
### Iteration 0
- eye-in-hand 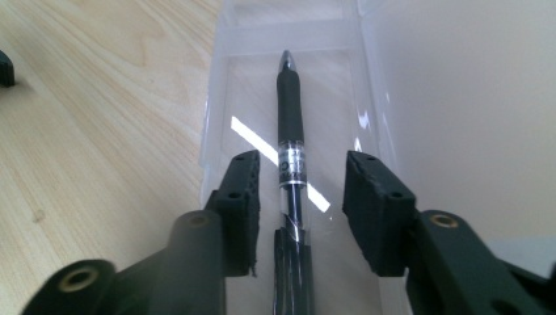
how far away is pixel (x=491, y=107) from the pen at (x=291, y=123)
Around 9.7 centimetres

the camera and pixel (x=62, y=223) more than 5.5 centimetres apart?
Yep

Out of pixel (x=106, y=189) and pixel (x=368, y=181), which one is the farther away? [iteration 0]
Pixel (x=106, y=189)


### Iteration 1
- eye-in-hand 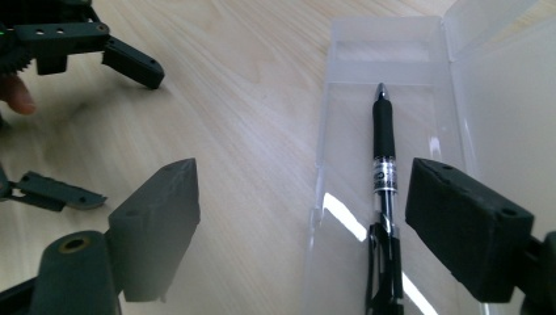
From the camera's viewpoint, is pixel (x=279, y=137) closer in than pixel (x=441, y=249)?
Nope

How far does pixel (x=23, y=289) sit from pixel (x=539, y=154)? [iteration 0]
Around 23.0 centimetres

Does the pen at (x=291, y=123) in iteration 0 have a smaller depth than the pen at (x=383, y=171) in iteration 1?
Yep

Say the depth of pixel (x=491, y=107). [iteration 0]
Around 13.6 centimetres

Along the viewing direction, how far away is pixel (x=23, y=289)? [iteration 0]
Around 12.0 centimetres

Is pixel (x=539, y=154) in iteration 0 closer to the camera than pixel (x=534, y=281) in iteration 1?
Nope

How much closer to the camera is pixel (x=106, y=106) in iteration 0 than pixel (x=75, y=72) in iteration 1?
8.5 centimetres

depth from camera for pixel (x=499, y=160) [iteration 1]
Around 15.5 centimetres

